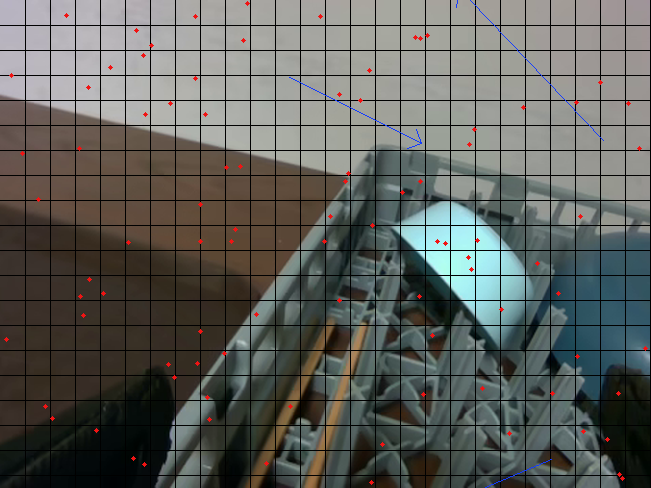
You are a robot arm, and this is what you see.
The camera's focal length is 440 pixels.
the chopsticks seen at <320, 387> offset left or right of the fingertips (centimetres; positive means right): -3.8
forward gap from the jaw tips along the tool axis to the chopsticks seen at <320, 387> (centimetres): 15.4
